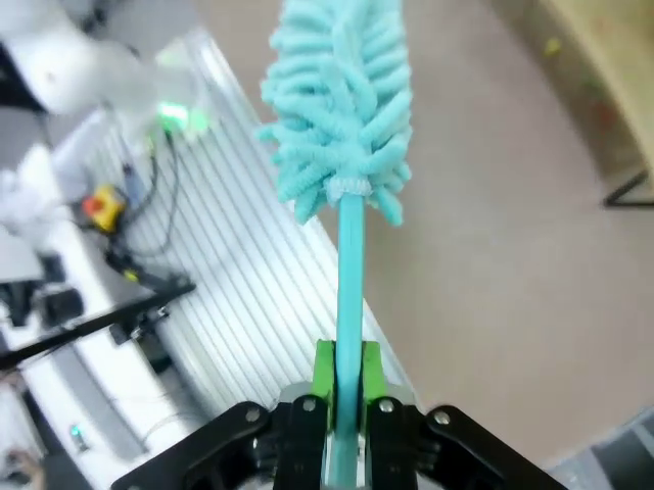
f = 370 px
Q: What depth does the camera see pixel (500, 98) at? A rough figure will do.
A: Pixel (500, 98) is at a depth of 17 inches.
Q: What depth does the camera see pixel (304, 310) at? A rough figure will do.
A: Pixel (304, 310) is at a depth of 28 inches.
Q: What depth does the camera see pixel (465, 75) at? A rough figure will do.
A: Pixel (465, 75) is at a depth of 17 inches.
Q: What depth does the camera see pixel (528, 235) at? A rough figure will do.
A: Pixel (528, 235) is at a depth of 18 inches.
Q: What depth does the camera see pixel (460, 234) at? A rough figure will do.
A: Pixel (460, 234) is at a depth of 19 inches.
